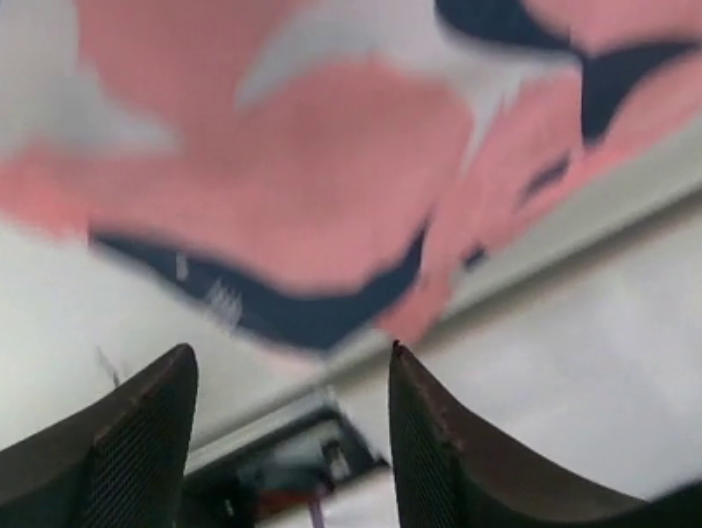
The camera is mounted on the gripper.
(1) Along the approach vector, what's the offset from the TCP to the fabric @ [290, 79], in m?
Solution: about 0.080 m
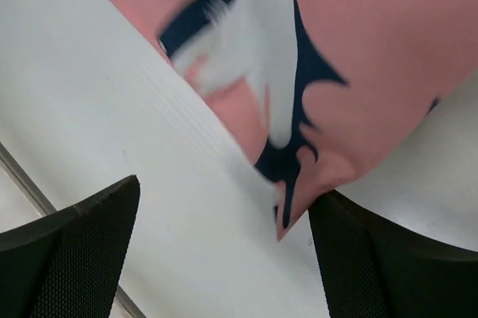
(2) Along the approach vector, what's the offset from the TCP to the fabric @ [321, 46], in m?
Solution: about 0.033 m
